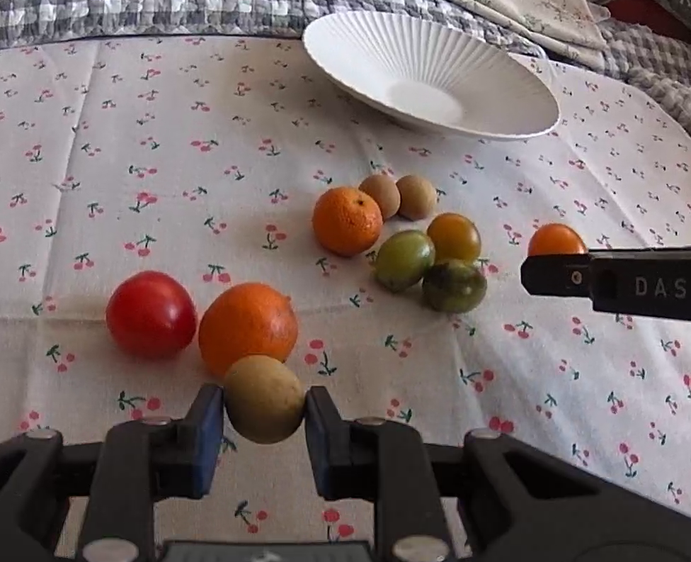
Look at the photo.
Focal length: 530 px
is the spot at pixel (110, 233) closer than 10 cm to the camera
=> No.
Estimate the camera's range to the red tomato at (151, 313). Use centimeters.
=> 20.4 cm.
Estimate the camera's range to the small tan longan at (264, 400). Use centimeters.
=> 14.2 cm.
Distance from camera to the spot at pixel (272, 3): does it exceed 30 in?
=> No.
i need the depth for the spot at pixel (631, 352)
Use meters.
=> 0.284 m.
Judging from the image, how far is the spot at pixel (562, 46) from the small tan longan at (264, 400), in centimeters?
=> 58.9 cm.
